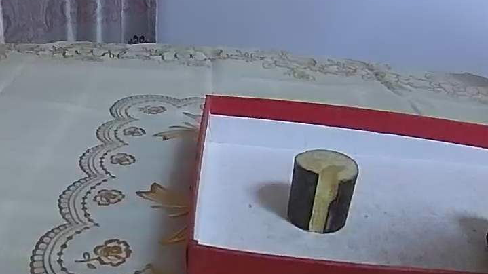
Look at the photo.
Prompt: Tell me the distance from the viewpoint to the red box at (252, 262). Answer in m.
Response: Close to 0.193 m.

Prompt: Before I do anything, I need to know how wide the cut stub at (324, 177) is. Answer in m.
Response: Just about 0.033 m.

